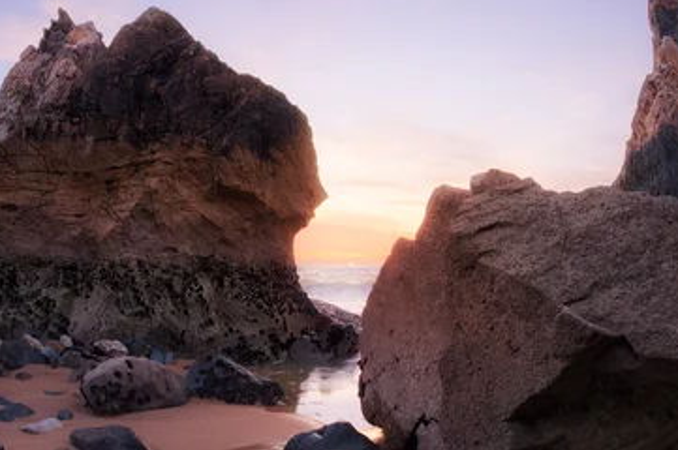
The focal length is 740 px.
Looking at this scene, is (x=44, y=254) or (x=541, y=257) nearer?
(x=541, y=257)

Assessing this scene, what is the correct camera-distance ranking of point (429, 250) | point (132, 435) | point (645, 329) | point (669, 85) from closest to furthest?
1. point (645, 329)
2. point (429, 250)
3. point (132, 435)
4. point (669, 85)

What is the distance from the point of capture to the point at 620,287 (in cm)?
238

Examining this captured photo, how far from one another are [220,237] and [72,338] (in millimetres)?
2384

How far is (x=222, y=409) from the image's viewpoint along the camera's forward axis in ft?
19.3

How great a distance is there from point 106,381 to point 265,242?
5.40m

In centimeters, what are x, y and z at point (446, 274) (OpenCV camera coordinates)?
(46, 22, 319)

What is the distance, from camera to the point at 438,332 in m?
3.50

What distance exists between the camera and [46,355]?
24.9 ft

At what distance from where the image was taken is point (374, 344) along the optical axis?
4.21 meters

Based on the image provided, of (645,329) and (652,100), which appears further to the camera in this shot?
(652,100)

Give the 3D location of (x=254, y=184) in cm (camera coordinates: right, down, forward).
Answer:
(-116, -55, 1033)

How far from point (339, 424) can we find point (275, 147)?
6.34 metres

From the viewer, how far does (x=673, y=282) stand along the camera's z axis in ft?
7.79

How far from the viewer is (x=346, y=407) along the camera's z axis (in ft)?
22.4

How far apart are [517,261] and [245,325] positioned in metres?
7.94

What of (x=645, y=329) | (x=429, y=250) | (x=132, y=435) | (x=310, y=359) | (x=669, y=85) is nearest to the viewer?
(x=645, y=329)

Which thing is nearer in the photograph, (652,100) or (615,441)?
(615,441)

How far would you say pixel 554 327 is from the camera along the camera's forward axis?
2322 millimetres

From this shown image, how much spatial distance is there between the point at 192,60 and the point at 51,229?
121 inches

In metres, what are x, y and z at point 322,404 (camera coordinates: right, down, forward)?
(-0.16, 1.71, 7.00)

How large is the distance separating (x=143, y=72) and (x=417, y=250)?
7.78 metres

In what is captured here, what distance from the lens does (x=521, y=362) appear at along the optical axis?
242 centimetres
